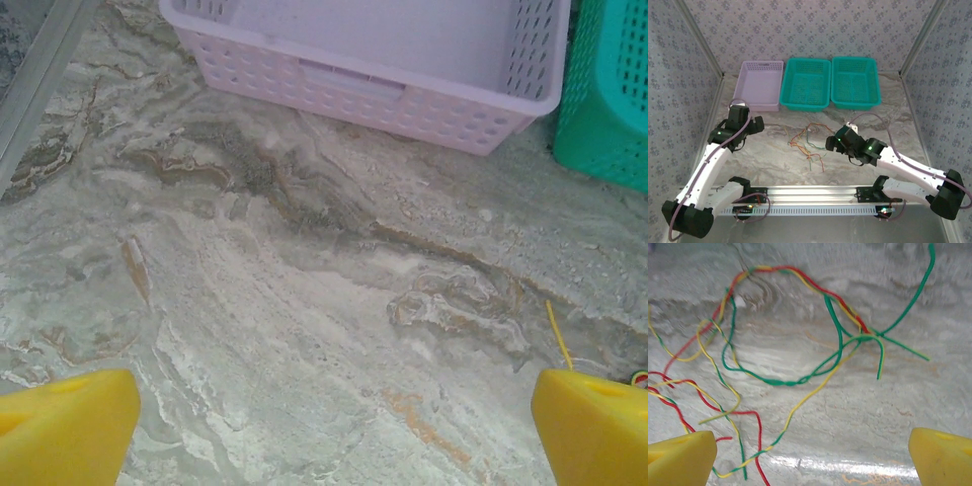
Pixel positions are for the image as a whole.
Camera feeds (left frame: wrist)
how far away is the lilac basket near (385, 96) from the spot at pixel (374, 173)
[centimeters] Just the number. 6.2
Camera distance of the lilac basket near (385, 96)? [centimeters] Just the number. 26.8
What depth does the camera see the spot at pixel (230, 274) at? [centimeters] Just the number. 28.4
How far is the spot at pixel (374, 173) from me, looking through this camera? [centimeters] Just the number. 31.1
Camera distance of the spot at pixel (308, 243)? [centimeters] Just the number. 29.3
Which is farther away in this picture, the spot at pixel (124, 272) or the spot at pixel (346, 19)? spot at pixel (346, 19)
So how far away from us is the spot at pixel (396, 112) in this picture? [centimeters] Just the number. 28.7
